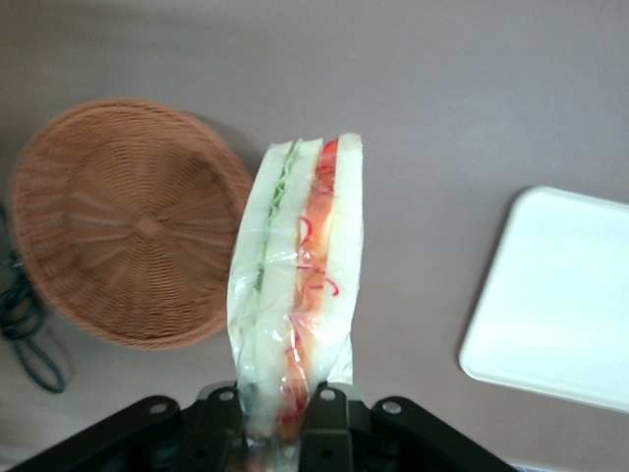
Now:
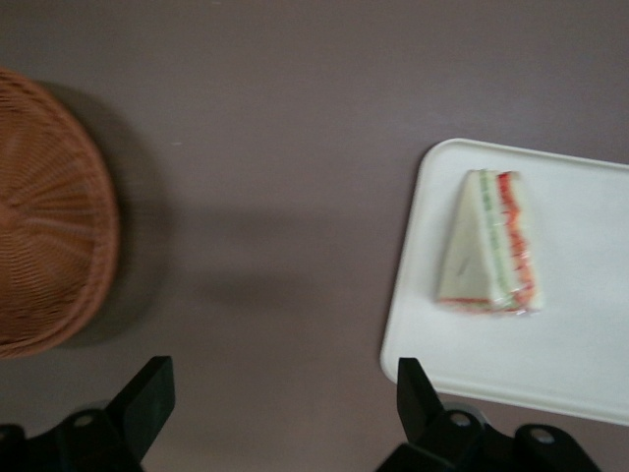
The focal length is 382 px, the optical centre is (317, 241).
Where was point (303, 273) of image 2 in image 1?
[403, 287]
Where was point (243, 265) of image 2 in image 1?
hidden
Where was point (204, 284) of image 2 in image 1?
hidden
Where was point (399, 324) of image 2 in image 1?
[477, 332]
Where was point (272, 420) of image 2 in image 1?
[361, 403]
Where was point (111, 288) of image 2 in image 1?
hidden
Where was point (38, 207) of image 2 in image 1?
[181, 223]
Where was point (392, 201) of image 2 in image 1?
[485, 233]
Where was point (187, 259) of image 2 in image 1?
hidden
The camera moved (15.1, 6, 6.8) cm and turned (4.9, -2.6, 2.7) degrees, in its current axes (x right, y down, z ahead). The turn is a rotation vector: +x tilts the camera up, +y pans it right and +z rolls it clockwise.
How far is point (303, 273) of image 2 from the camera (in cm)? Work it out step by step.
Same point in image 1: (403, 287)
Lens distortion: small
Corrected for the turn = (403, 287) rotated by (-4.9, 2.6, -2.7) degrees = (426, 317)
Shift in x = 426 - 303 = 123 px
Pixels from centre = 426 - 317 = 109 px
Depth = (focal length * move right - pixels from centre * move ahead) / shift = (382 * 15.1 - 109 * 6.8) / 123 = (5768.2 - 741.2) / 123 = 5027 / 123 = 40.9 cm
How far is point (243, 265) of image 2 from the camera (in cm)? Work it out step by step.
Same point in image 1: hidden, so can't triangulate
Estimated depth ≈ 41.2 cm
